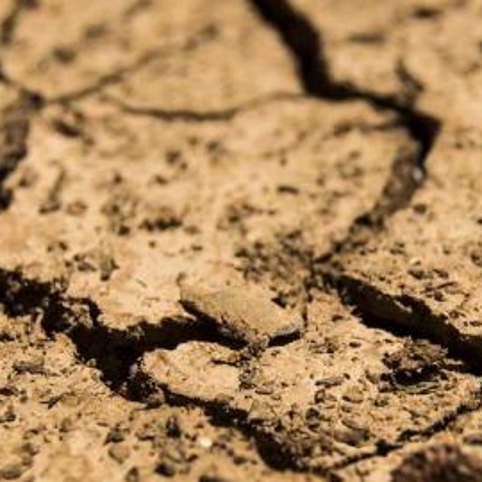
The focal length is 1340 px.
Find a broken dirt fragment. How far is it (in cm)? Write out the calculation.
Pixel: (240, 313)
Edge pixels: (181, 291), (299, 332)
Size in pixels = sqrt((299 - 181)**2 + (332 - 291)**2) = 125 px
True size ~ 2.5 cm
Depth = focal length * true size / size in pixels = 1340 * 2.5 / 125 = 26.8 cm
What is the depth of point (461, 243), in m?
0.28
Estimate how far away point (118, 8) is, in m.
0.35
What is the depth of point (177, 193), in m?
0.30
